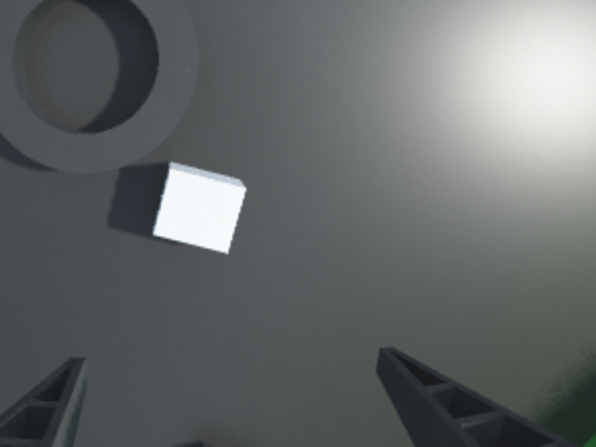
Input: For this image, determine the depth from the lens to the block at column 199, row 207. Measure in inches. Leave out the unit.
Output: 10.5
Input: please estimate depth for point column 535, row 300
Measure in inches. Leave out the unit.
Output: 14.2
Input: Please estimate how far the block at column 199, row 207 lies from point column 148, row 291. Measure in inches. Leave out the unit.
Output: 2.7
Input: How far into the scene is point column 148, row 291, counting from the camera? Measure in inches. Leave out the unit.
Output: 11.8
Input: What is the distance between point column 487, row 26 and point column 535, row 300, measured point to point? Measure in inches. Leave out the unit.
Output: 7.3
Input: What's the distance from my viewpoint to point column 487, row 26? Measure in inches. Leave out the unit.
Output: 12.1
